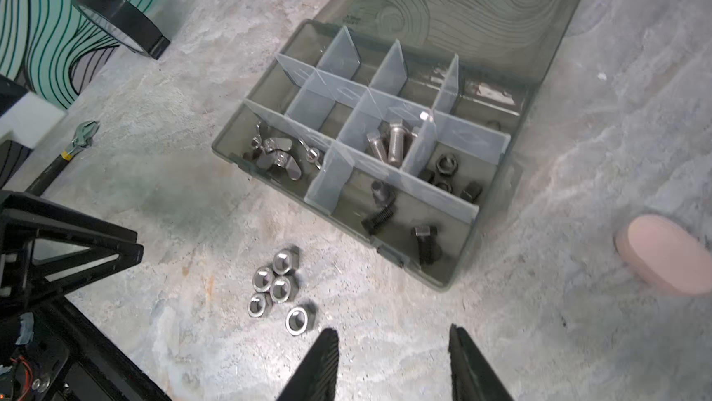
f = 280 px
<question>The lid located at (x=488, y=7) — how much sideways and how much up or down to line up in centimetres? Roughly is fine. Leave out the unit. Count left and up as positive.</question>
<answer>-13, 11</answer>
<question>How far is the silver screw located at (x=399, y=129) in front of your fingers, counting only the direction they point in centimetres? Roughly is fine. Leave out the unit.</question>
<answer>23</answer>
<question>Is the silver nut located at (x=284, y=284) to the gripper's left or to its right?</question>
<answer>left</answer>
<question>You're trying to reach the silver screw located at (x=399, y=129). Move left or right?</question>
<answer>right</answer>
